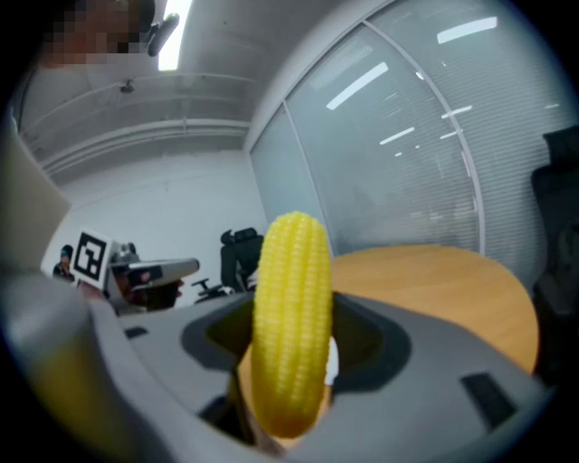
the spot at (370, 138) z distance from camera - 0.726 m
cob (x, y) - (291, 307)
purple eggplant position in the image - not in view
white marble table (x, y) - no white marble table in this image
